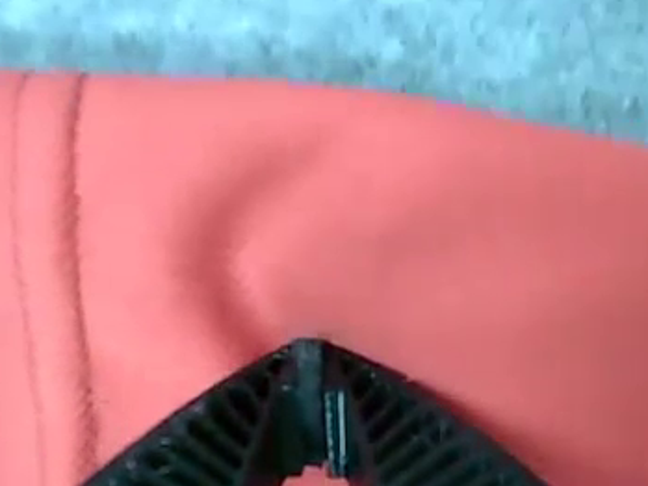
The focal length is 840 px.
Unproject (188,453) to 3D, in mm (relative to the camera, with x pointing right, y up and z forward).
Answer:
(-16, -26, 104)

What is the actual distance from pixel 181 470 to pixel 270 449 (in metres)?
0.016

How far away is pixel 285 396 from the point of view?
0.120m

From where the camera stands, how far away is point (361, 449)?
0.342 ft

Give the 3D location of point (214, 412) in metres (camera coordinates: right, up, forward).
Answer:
(-0.014, -0.022, 0.113)

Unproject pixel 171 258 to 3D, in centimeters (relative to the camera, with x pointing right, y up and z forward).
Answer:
(-2.4, -0.2, 13.6)

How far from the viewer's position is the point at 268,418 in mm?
113

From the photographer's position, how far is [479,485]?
9.6 cm

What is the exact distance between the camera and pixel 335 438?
118 mm

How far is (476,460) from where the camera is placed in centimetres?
9.9

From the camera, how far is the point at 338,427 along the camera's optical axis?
116 millimetres

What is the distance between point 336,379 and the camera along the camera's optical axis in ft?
0.398

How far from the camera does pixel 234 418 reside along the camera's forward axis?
112 millimetres
